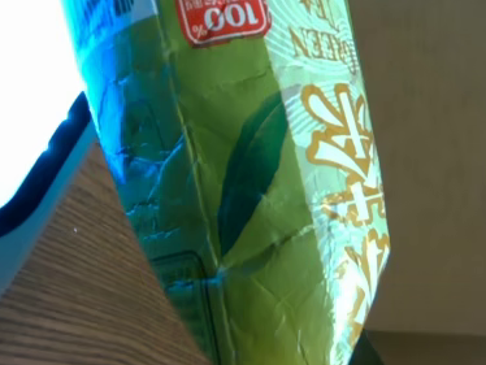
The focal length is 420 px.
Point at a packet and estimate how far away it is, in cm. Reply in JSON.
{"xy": [208, 13], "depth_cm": 6.8}
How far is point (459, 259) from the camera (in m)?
0.477
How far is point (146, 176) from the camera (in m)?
0.069
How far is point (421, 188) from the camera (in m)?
0.358
